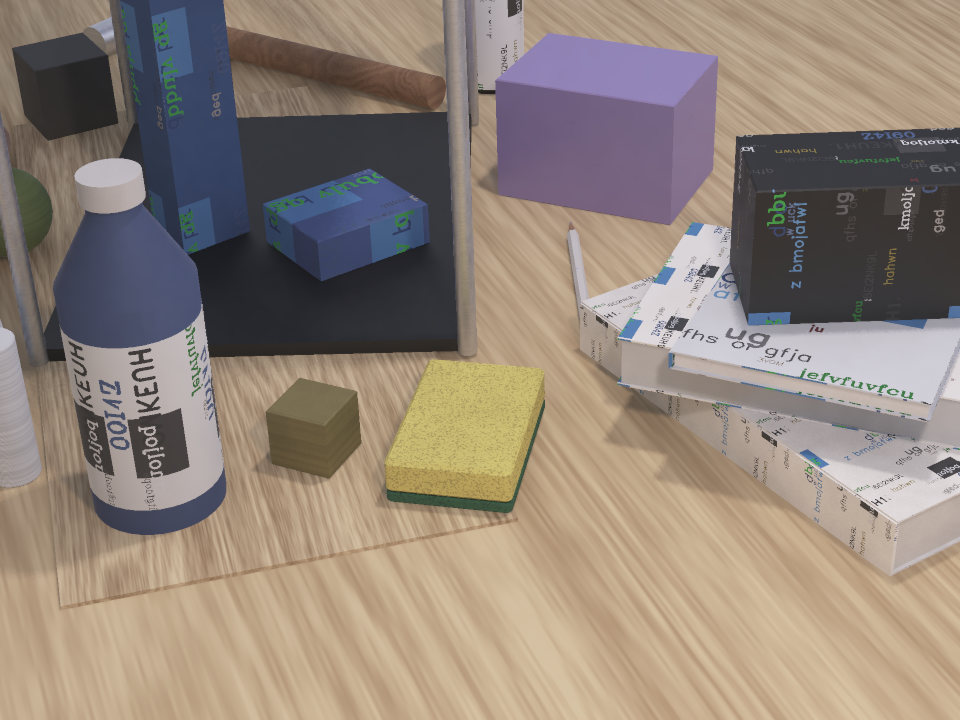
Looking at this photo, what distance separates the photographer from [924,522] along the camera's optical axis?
78.8 cm

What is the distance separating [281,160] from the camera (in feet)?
3.843

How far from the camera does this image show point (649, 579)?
0.792m

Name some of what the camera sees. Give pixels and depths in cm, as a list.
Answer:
- box (606, 126): 107.6 cm
- block (314, 427): 84.9 cm

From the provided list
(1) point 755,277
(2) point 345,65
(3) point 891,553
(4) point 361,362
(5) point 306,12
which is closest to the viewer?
(3) point 891,553

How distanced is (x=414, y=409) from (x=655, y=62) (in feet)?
1.171

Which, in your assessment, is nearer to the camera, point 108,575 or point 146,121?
point 108,575

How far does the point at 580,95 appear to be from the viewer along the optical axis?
107.3 centimetres

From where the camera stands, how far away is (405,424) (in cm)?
86.0

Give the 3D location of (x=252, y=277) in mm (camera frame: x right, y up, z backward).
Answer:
(-139, 50, -1031)

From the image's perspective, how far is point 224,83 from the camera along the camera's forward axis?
1024mm

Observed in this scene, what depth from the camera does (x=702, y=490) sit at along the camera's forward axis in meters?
0.850

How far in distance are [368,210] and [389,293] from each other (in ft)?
0.206

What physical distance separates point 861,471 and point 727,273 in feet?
0.466

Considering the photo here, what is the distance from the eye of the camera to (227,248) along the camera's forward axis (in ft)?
3.490

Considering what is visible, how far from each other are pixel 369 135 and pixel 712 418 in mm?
428

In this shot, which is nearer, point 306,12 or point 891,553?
point 891,553

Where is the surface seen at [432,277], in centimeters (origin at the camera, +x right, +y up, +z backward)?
(-2.9, 5.0, -102.4)
